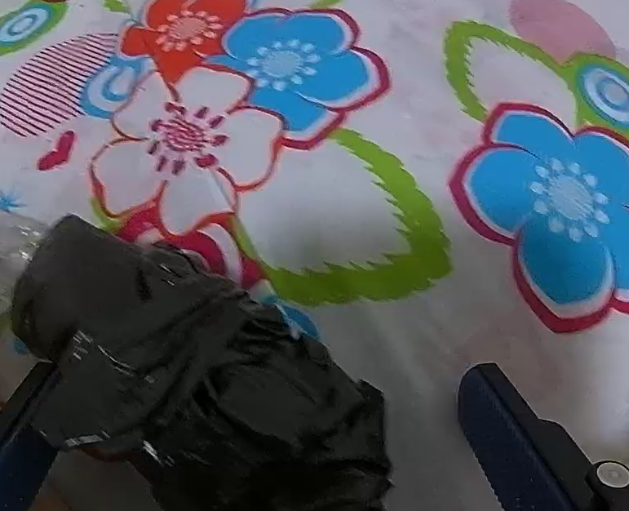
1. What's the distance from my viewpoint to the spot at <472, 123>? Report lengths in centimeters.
16.3 cm
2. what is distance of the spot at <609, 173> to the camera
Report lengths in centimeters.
15.3 cm
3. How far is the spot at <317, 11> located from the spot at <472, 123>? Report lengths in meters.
0.086 m
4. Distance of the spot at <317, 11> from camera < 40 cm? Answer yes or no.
Yes
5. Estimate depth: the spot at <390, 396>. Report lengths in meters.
0.121 m
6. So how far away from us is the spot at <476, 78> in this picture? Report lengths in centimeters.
17.5 cm
